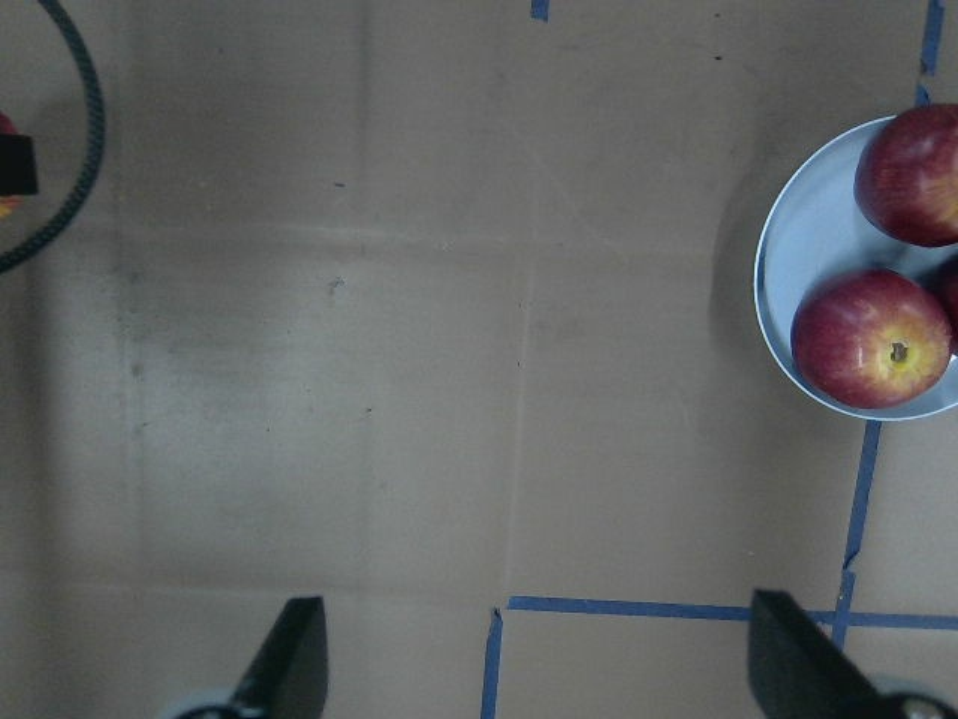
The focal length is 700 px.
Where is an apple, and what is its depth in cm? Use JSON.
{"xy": [870, 330], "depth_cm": 37.2}
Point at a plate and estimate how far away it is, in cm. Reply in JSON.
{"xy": [816, 238], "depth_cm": 42.5}
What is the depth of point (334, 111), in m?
0.413
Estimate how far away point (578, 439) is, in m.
0.449
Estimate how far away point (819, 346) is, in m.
0.392
